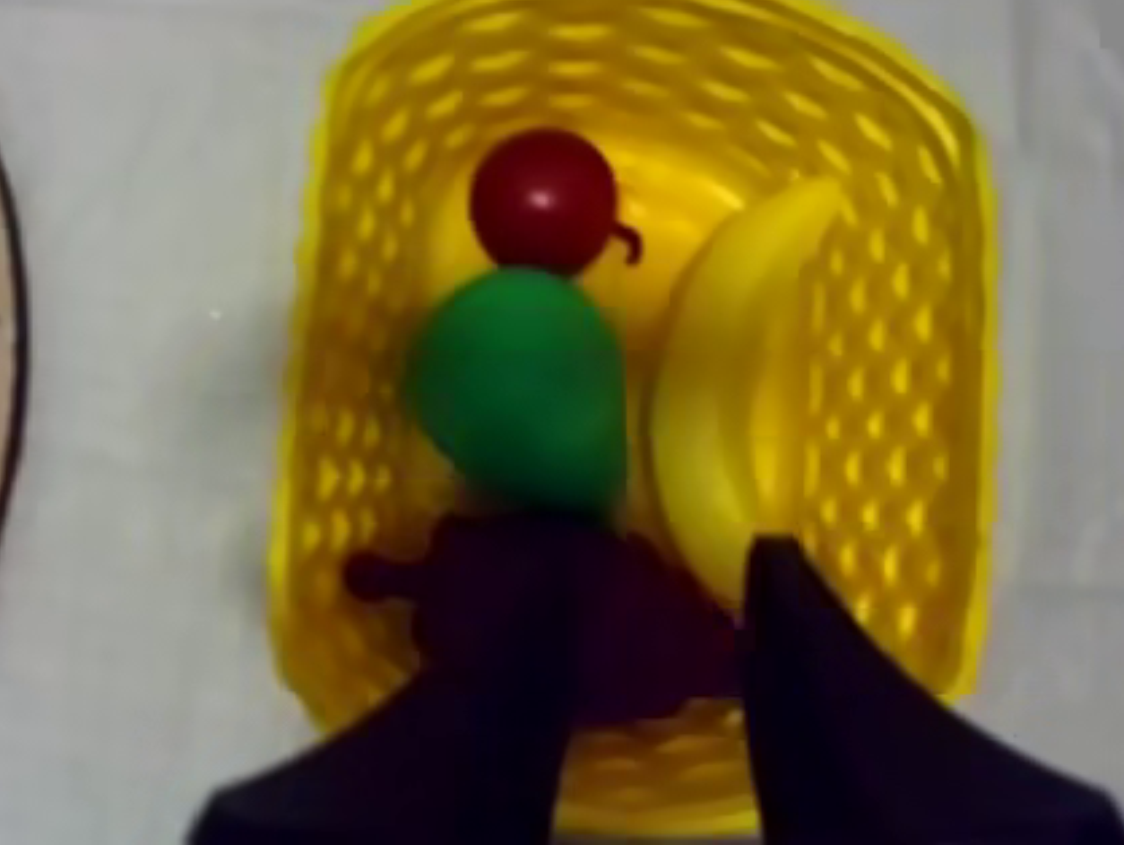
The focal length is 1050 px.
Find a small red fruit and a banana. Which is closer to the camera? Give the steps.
Small red fruit: at (547, 189), depth ≈ 31.1 cm
Banana: at (735, 297), depth ≈ 35.1 cm
Comparison: 31.1 < 35.1
Closer to the camera: small red fruit
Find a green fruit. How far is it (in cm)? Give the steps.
Location: (514, 370)
Endpoints: (514, 270), (514, 504)
Apparent span = 504 - 270 = 234 px
Real span ≈ 6.9 cm
Distance = focal length · real span / apparent span = 1050 · 6.9 / 234 = 31.0 cm
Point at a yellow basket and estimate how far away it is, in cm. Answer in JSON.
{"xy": [735, 90], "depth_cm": 31.6}
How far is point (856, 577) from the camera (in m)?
0.32
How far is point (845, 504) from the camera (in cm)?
32.8
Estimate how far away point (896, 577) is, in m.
0.30
